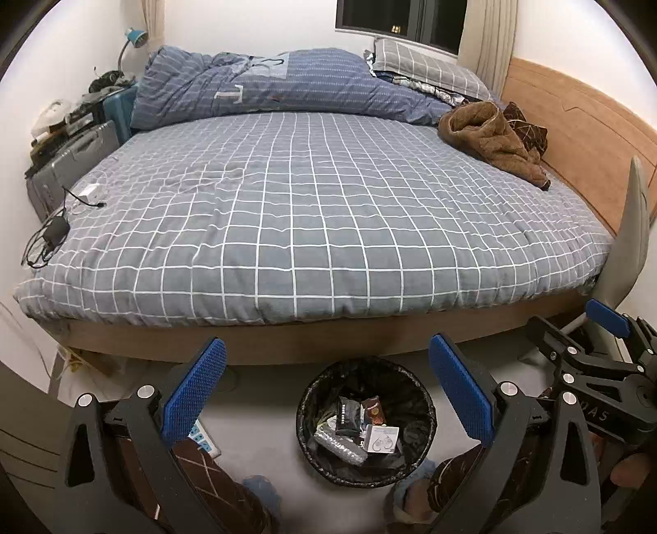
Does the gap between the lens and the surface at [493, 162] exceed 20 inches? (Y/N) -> Y
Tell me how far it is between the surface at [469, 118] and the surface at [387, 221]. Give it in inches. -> 28.3
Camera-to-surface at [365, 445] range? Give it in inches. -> 19.5
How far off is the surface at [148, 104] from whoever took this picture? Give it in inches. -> 27.2
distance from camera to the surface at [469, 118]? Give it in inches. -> 27.6
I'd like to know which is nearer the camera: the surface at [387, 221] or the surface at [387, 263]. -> surface at [387, 263]
